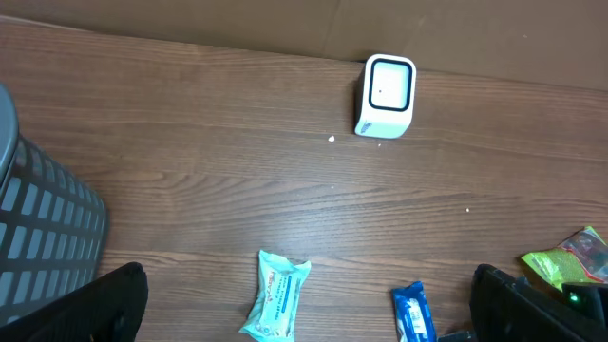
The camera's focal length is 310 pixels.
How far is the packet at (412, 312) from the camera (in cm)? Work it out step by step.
True size ≈ 5.2 cm
Edges: (396, 316), (429, 310)
Apparent size = √((429 − 396)² + (316 − 310)²) = 34 px
Distance = focal length × true size ÷ apparent size = 310 × 5.2 ÷ 34 = 47.4 cm
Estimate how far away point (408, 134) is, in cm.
58.1
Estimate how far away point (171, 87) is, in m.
0.538
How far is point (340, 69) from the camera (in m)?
0.600
